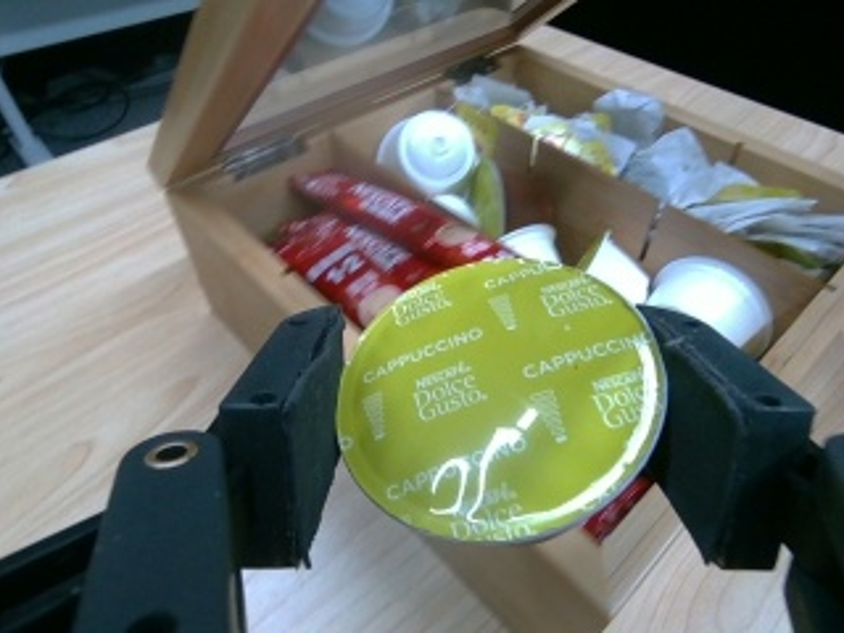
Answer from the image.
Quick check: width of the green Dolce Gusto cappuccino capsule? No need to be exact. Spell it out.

Two inches

